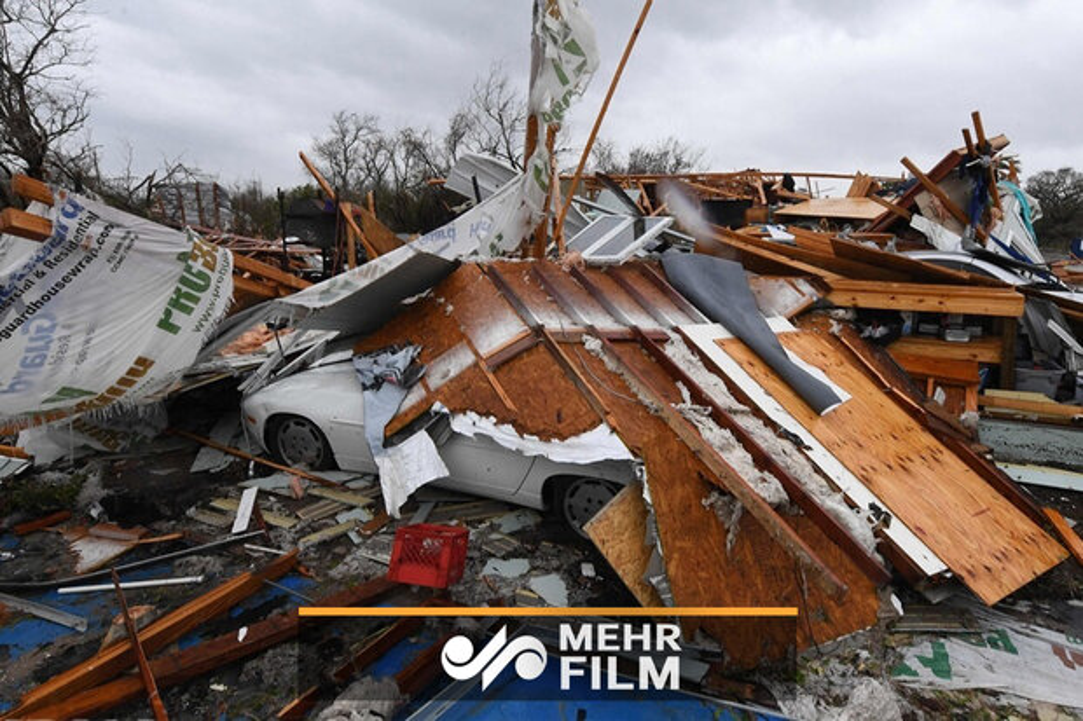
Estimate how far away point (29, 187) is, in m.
3.916
